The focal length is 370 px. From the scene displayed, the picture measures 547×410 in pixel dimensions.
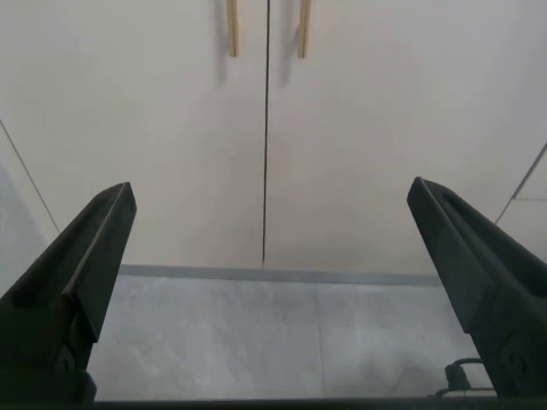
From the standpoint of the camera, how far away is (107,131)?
500 mm

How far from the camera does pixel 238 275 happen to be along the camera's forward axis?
0.820 m

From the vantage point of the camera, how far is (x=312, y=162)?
54.9 cm

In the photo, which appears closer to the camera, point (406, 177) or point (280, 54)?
point (280, 54)

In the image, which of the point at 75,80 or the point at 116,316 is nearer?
the point at 75,80

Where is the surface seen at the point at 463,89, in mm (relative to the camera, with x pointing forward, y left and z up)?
(479, -235, 145)

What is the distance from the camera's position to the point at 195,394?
66.2cm

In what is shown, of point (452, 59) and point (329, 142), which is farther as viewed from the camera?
point (329, 142)

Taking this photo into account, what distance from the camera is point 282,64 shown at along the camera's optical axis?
0.446m

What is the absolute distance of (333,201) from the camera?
60.5 centimetres

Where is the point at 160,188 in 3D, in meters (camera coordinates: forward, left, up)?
(0.574, 0.180, 0.027)

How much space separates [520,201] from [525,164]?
75 mm

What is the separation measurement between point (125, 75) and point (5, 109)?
183mm

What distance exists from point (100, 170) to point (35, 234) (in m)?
0.212

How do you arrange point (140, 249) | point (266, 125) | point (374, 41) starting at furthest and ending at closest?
point (140, 249) > point (266, 125) > point (374, 41)

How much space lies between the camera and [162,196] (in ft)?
1.922

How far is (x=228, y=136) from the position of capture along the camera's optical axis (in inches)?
20.17

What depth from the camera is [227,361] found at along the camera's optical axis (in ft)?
2.297

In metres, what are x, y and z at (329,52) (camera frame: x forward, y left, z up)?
(0.439, -0.065, 0.178)

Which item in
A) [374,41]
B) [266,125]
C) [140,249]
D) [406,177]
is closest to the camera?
[374,41]

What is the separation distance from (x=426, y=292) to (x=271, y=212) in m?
0.448

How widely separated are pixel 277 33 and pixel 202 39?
86mm

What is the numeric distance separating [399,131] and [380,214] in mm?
159
